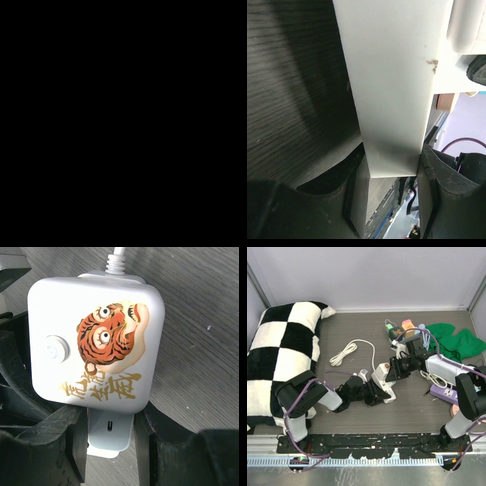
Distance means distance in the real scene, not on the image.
Q: The spot at [473, 19] is how far from the spot at [386, 210]? Use a full sentence.
A: A string stretched from the spot at [386, 210] to the spot at [473, 19] would measure 313 millimeters.
Q: Taking 40 millimeters as the threshold, is the spot at [286, 59] beyond it from the camera? Return a boolean.
A: True
Q: how far apart the socket strip @ [393, 74] and the spot at [445, 36]
Use a full sentence.
A: In the real scene, the socket strip @ [393, 74] and the spot at [445, 36] are separated by 23 millimeters, point to point.
Q: Give me the difference in range between the spot at [374, 168] and the socket strip @ [393, 74], the first being farther. Use a full sentence.
A: The depth gap between the socket strip @ [393, 74] and the farther spot at [374, 168] is 52 millimeters.
Q: Any idea how far the spot at [321, 137] is from the spot at [374, 168]? Use a full sentence.
A: Taking depth into account, the spot at [321, 137] and the spot at [374, 168] are 37 millimeters apart.
Q: is the spot at [473, 19] closer than 40 millimeters to the camera
Return a boolean.
A: False
